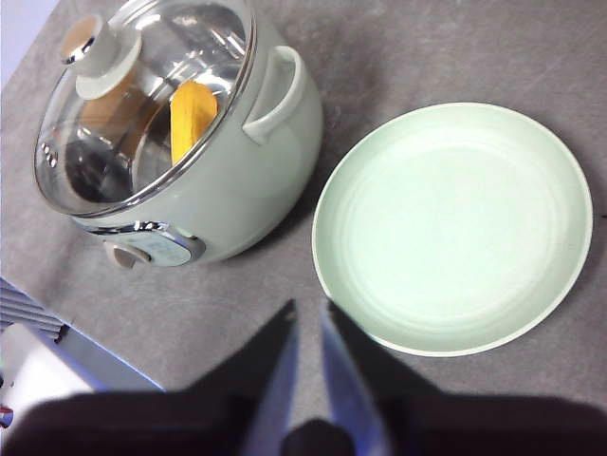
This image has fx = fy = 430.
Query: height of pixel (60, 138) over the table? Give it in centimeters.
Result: Around 14.1 cm.
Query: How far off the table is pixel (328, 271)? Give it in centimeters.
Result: Around 1.9 cm.
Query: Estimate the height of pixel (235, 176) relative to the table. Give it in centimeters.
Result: Around 10.0 cm.
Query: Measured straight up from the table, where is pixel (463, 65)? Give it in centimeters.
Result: Around 0.0 cm.
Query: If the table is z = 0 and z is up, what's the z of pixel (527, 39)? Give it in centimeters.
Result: Around 0.0 cm.
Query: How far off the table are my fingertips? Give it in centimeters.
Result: Around 20.7 cm.
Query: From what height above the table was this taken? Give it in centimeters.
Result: Around 32.6 cm.
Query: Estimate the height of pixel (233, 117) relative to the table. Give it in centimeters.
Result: Around 13.1 cm.
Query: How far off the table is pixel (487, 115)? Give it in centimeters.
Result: Around 2.4 cm.
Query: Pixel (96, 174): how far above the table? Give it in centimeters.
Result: Around 10.6 cm.
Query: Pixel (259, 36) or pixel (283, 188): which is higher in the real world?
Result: Pixel (259, 36).
